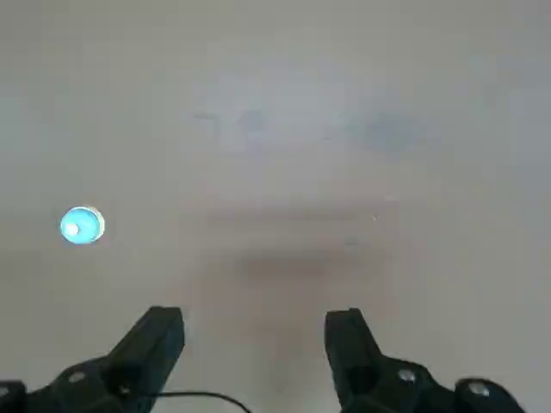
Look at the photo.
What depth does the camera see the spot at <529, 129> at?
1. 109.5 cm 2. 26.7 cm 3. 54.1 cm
3.
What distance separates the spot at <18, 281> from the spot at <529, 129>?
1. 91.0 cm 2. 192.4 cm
1.
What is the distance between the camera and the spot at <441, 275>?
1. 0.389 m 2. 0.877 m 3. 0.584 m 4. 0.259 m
3.
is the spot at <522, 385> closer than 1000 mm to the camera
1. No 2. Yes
2.
